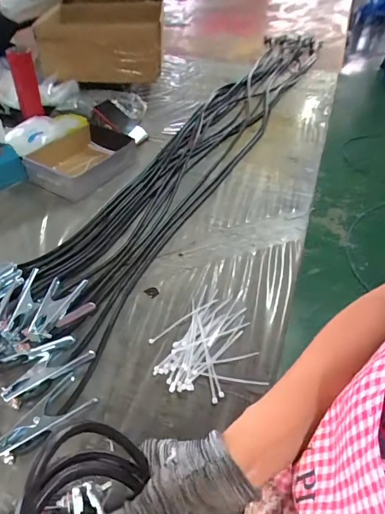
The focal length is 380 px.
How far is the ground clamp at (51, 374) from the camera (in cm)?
56.1
